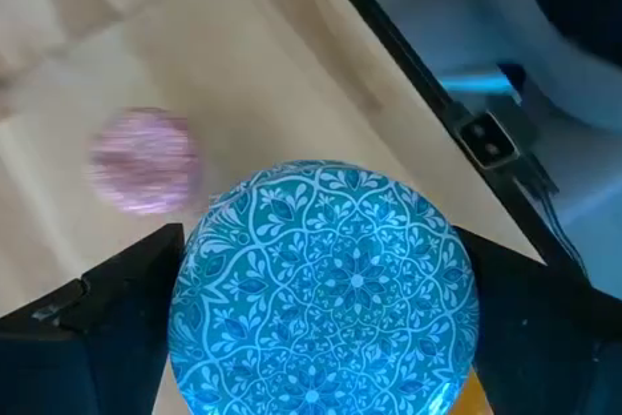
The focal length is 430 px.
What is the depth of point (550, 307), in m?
0.068
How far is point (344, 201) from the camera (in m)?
0.078
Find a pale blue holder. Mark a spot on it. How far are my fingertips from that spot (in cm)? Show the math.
Where the fingertips would meet: pixel (315, 255), depth: about 11.0 cm
Pale blue holder: pixel (323, 317), depth: about 7.9 cm
Forward = object depth - fingertip depth = 7.9 - 11.0 = -3.1 cm
Right of the fingertips: about -0.1 cm
Down from the fingertips: about 0.6 cm
Total distance = sqrt(forward^2 + right^2 + down^2) = sqrt((-3.1)^2 + (-0.1)^2 + 0.6^2) = 3.2 cm
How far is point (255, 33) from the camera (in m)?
0.326
